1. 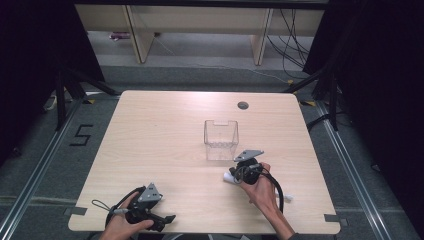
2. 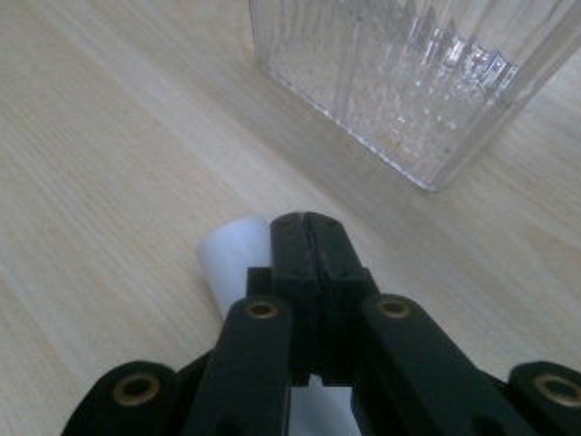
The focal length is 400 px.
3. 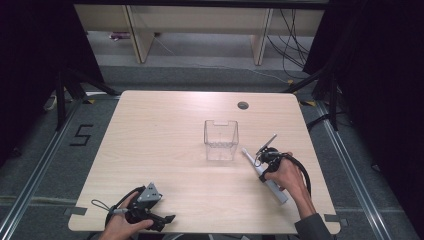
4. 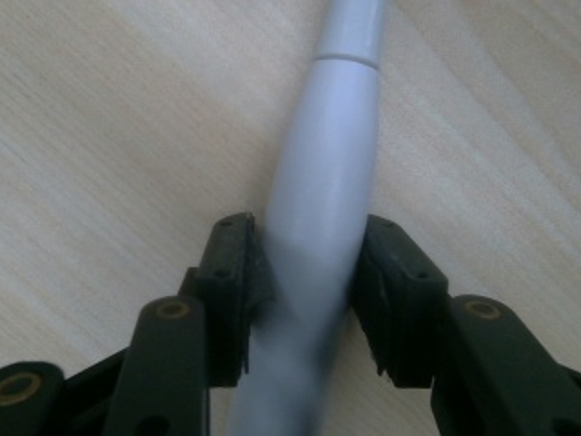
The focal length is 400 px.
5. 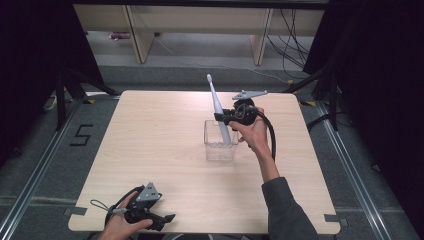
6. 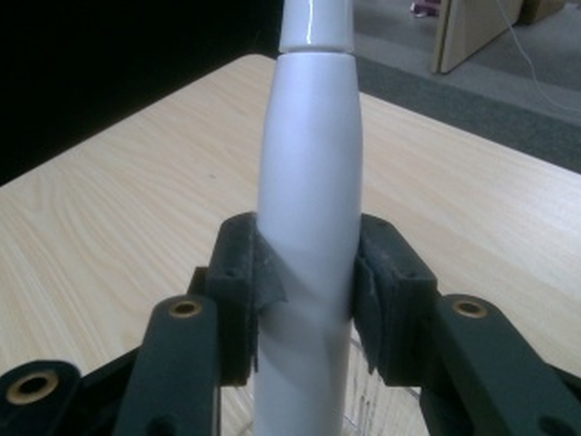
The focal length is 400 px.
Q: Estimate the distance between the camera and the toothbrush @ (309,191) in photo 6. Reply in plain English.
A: It's about 0.083 m away.
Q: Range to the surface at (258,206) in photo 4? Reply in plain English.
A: Somewhere near 0.115 m.
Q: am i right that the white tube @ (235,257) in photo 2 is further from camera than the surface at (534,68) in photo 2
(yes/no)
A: Yes
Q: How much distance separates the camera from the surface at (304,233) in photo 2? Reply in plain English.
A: It's about 0.096 m away.
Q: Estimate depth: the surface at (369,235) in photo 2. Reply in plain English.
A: Close to 0.147 m.
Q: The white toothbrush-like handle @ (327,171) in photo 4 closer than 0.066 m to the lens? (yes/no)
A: No
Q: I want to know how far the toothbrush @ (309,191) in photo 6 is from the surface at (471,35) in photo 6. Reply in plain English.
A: approx 1.831 m
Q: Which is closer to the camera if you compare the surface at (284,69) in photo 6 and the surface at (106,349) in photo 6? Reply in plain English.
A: The surface at (284,69) in photo 6 is in front.
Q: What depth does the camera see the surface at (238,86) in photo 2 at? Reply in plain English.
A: It's 0.172 m away.
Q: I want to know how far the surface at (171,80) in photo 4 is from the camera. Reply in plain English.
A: It's 0.110 m away.
